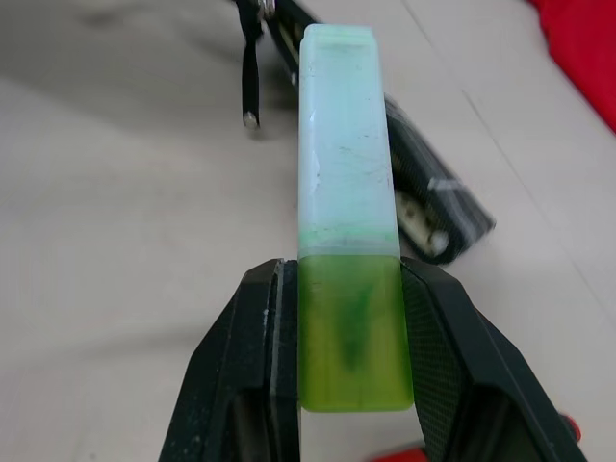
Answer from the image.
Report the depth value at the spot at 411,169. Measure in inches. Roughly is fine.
8 in
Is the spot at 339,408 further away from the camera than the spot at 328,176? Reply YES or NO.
NO
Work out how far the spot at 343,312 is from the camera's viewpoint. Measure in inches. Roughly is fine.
3 in
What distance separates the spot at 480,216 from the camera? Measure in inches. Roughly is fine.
8 in
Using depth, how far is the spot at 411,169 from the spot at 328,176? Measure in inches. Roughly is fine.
4 in
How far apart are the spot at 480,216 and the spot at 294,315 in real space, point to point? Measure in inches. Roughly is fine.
6 in
